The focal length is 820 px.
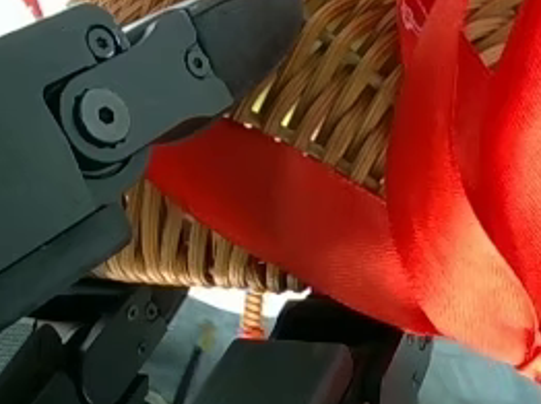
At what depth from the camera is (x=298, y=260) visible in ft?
0.405

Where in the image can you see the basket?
[347,27]

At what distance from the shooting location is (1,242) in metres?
0.080

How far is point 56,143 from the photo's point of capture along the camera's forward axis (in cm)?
8.6

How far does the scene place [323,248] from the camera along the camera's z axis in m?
0.122

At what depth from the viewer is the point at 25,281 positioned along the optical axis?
83 mm
